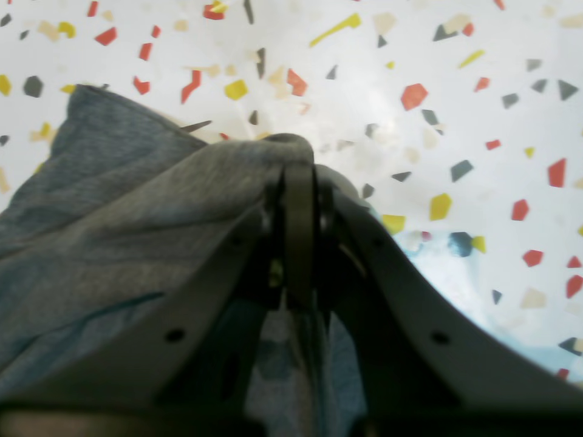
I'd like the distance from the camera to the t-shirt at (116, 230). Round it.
17 centimeters
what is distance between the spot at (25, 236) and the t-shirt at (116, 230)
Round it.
6 centimeters
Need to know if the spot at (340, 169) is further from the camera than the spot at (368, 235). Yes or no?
yes
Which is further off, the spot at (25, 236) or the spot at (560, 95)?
the spot at (25, 236)
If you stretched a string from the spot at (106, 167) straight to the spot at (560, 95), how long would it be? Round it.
23 centimeters
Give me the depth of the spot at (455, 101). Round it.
17 centimeters
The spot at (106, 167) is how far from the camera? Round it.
18 centimeters
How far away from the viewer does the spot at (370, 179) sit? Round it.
18 centimeters
